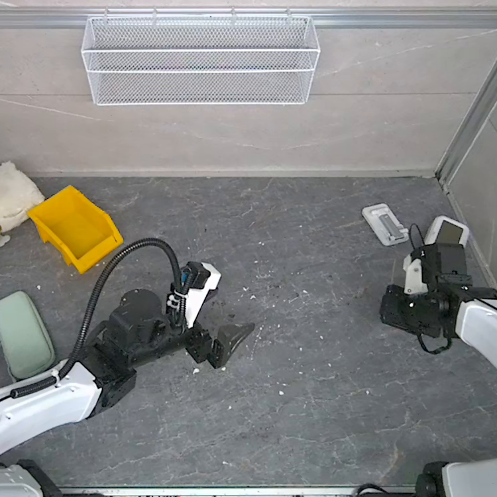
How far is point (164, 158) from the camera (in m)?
1.23
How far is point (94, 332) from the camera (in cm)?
67.0
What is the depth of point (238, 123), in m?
1.16
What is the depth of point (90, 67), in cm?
90.0
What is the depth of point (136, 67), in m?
0.91
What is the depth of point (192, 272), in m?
0.67
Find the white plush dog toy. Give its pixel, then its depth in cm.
(0, 196), 107.3 cm
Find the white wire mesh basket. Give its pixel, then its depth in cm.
(133, 65), 90.5 cm
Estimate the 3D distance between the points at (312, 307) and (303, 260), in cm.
11.9
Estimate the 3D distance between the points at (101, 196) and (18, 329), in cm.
39.2
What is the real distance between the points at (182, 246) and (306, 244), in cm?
28.3
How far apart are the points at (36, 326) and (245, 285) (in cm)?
43.0
